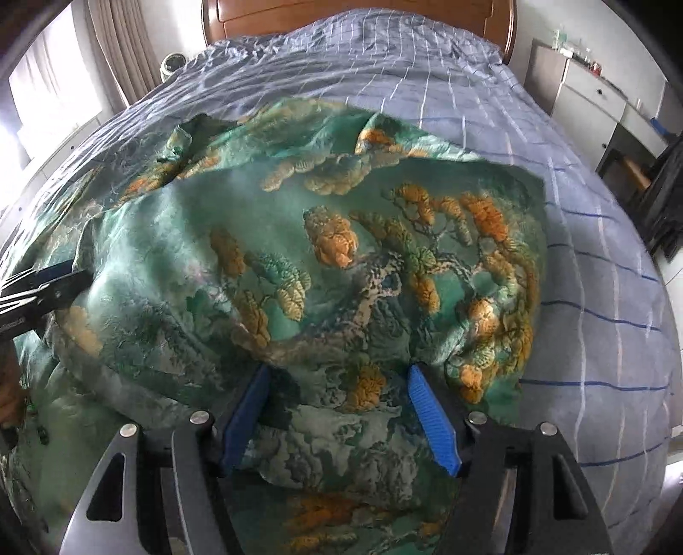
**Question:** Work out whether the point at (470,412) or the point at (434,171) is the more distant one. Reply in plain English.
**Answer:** Measured from the camera, the farther of the point at (470,412) and the point at (434,171) is the point at (434,171).

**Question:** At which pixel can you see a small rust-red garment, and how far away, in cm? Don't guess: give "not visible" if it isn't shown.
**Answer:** not visible

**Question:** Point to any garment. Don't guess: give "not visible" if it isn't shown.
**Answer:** (341,255)

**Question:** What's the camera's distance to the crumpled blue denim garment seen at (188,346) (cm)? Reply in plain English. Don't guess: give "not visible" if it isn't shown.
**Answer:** not visible

